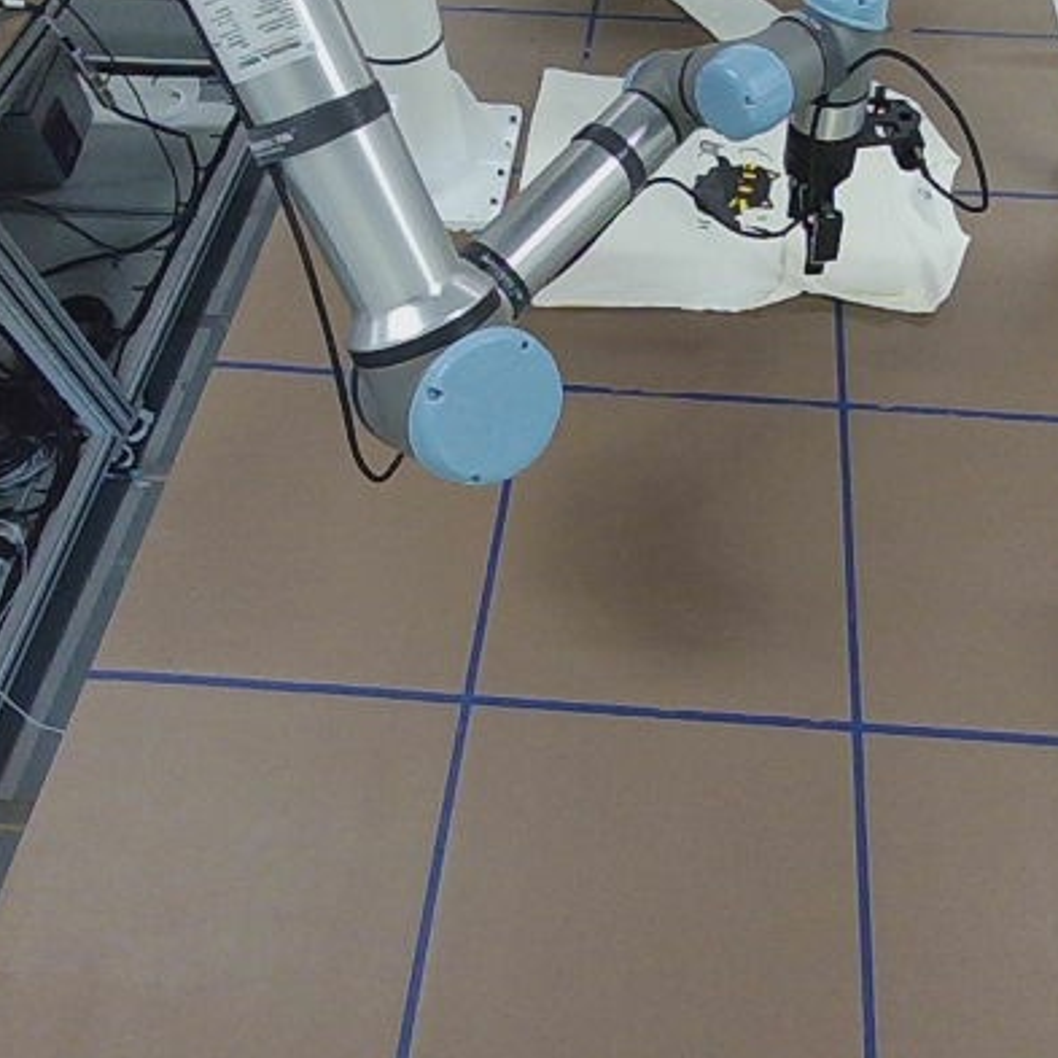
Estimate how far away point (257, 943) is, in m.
0.893
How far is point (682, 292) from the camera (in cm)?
133.4
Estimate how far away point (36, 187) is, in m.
2.472
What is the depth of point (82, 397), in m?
2.004
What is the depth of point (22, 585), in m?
1.864
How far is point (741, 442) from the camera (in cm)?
120.3
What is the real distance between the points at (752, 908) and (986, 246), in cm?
92.8
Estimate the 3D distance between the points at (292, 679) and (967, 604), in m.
0.724
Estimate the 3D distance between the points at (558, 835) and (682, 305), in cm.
68.0
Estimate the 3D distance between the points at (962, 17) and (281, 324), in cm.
123.7
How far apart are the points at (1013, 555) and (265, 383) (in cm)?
92.7
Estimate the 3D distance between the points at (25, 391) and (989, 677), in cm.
195.6
